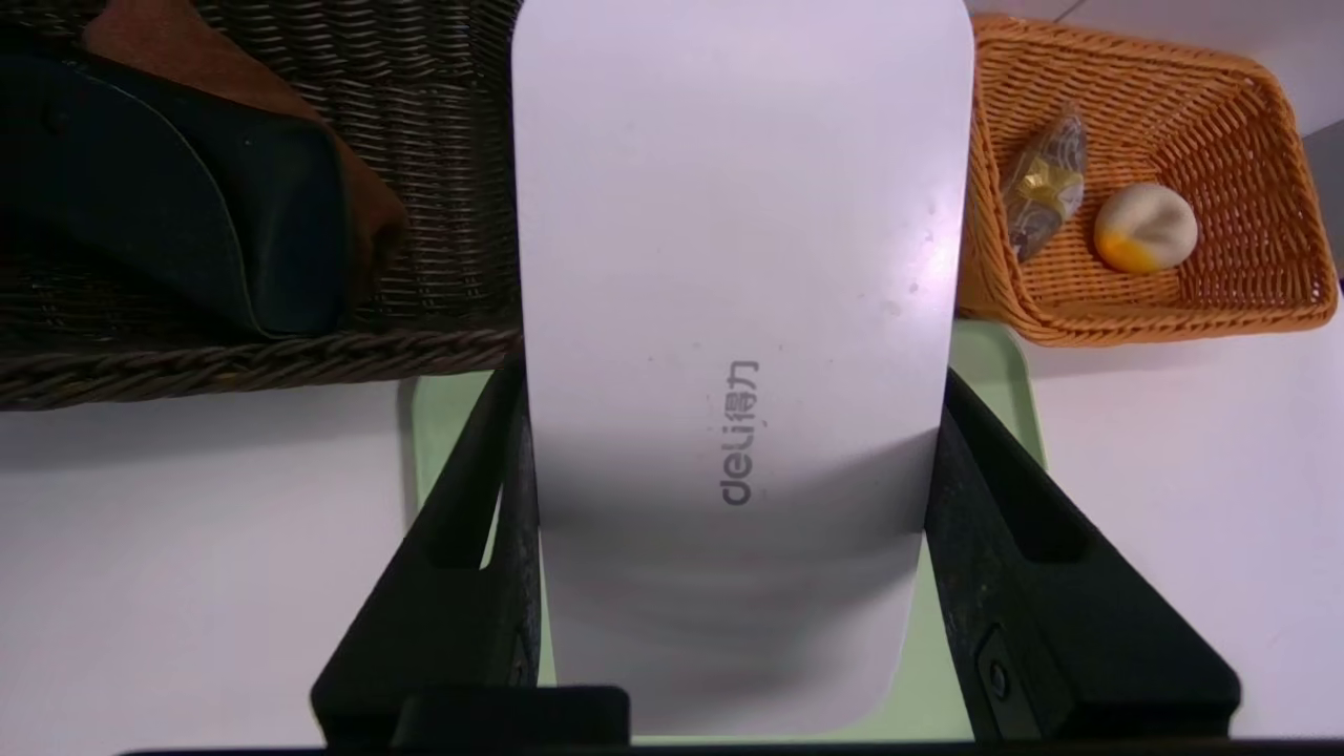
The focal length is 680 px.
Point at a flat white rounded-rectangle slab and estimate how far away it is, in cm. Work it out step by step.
Position in the image: (736, 261)
Edges: (525, 367), (946, 367)
Apparent span = 946 - 525 = 421 px
Actual span ≈ 6.5 cm
Distance = focal length · actual span / apparent span = 680 · 6.5 / 421 = 10.5 cm
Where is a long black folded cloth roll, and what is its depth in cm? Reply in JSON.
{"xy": [158, 198], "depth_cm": 21.0}
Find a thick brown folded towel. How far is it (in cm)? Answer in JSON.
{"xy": [210, 64], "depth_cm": 25.2}
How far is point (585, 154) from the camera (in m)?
0.093
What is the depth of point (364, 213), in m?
0.253
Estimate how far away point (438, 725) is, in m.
0.062
